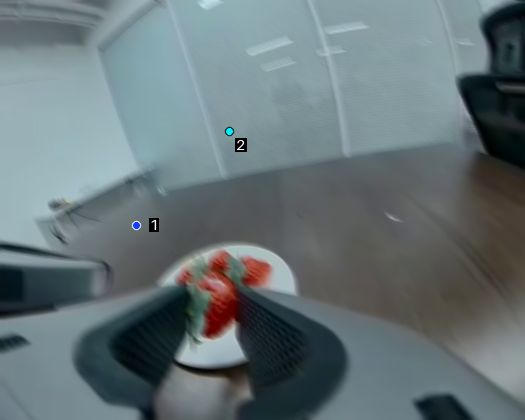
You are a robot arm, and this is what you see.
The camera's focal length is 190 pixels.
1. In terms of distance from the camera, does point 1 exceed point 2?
No
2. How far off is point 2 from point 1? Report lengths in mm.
~1358 mm
